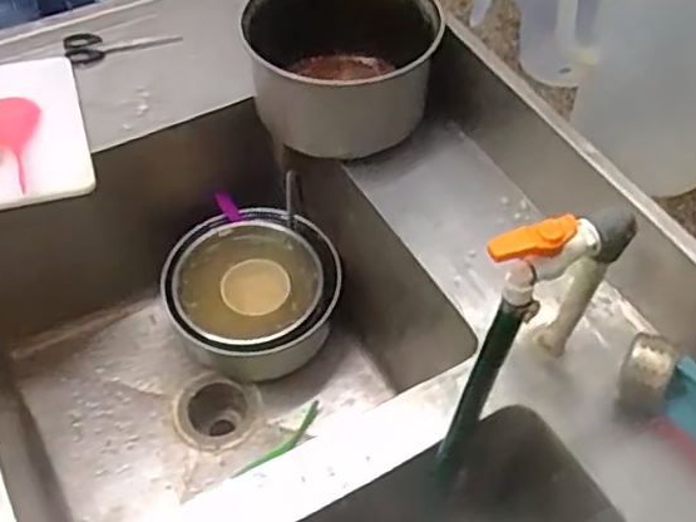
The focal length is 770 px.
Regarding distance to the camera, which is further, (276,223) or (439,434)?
(276,223)

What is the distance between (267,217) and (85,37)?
35.4 centimetres

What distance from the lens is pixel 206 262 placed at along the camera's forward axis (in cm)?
107.3

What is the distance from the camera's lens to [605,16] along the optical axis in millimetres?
802

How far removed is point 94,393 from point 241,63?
0.50 metres

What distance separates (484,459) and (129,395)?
544mm

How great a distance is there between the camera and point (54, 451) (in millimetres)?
1008

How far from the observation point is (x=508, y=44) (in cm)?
106.8

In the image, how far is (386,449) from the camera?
27.88 inches

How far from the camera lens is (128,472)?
101.0cm

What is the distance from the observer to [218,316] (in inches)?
40.17

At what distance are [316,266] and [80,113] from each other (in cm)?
36.6

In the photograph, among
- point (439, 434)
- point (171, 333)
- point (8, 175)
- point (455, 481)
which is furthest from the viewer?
point (171, 333)

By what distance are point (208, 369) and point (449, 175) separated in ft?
1.51

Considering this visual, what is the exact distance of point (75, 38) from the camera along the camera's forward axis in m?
1.06

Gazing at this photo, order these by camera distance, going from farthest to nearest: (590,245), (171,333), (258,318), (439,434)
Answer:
(171,333), (258,318), (439,434), (590,245)

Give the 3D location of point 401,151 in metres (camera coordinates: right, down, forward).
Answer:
(0.065, -0.132, 0.935)

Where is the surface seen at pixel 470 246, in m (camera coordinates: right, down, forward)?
(0.136, -0.016, 0.858)

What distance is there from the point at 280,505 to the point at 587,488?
29.8 cm

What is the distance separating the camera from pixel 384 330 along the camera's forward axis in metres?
1.10

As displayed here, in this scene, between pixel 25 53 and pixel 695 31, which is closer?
pixel 695 31

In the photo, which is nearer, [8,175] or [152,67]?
[8,175]

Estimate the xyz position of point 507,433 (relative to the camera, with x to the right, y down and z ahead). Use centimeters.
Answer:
(15.6, 16.9, 76.0)
